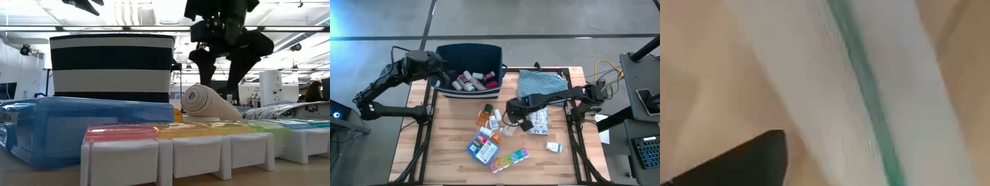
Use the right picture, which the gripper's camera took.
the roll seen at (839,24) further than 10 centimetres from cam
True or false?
true
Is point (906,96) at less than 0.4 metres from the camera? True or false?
true
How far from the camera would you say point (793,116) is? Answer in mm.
approx. 189 millimetres
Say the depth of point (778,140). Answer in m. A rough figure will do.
approx. 0.10 metres
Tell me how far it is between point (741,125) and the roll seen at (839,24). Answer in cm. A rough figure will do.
approx. 6 centimetres
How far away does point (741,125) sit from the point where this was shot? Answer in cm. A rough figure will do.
approx. 19 centimetres
